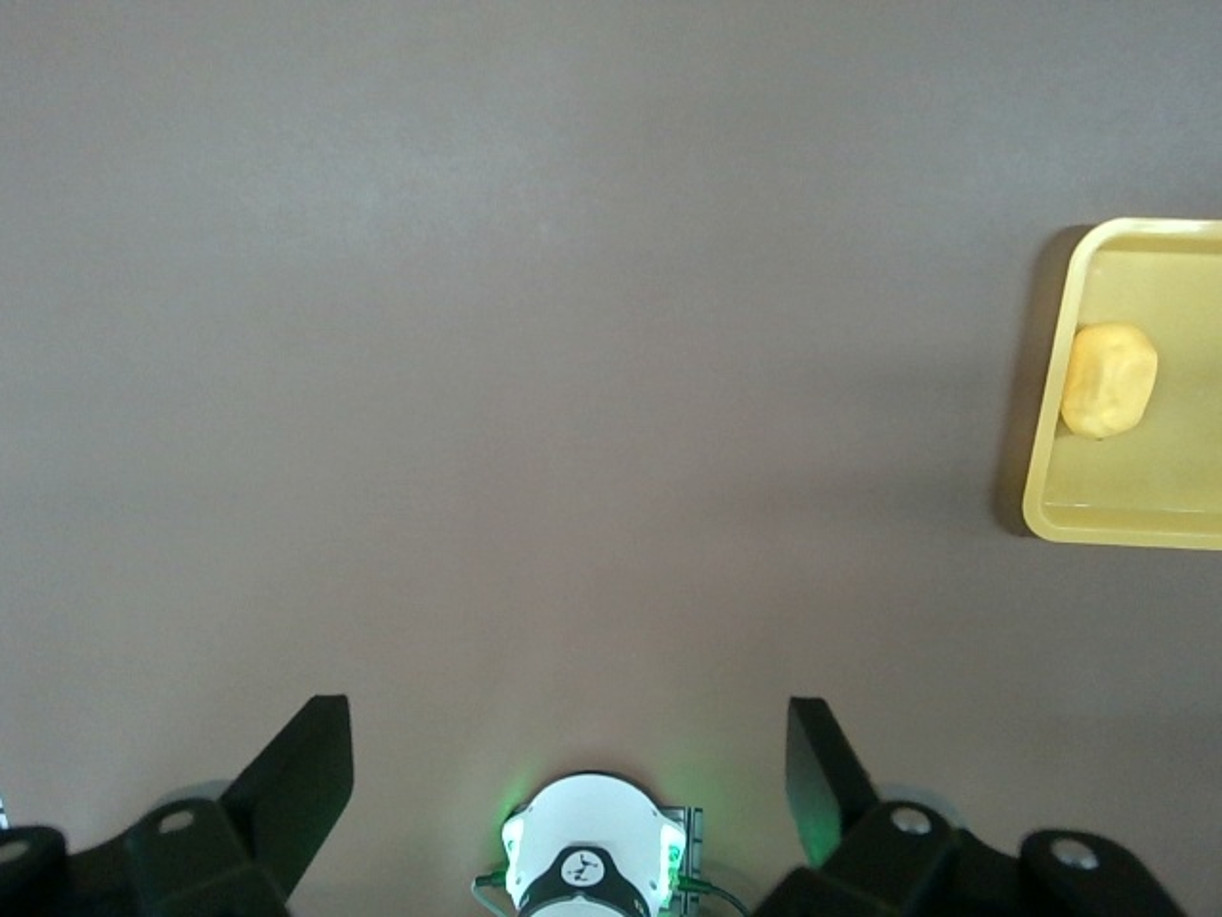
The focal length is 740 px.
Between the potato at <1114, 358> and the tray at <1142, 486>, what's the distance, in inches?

~5.3in

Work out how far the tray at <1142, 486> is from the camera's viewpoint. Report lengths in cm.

~62.5cm

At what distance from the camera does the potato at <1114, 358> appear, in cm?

~56.3cm

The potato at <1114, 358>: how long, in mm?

~90mm

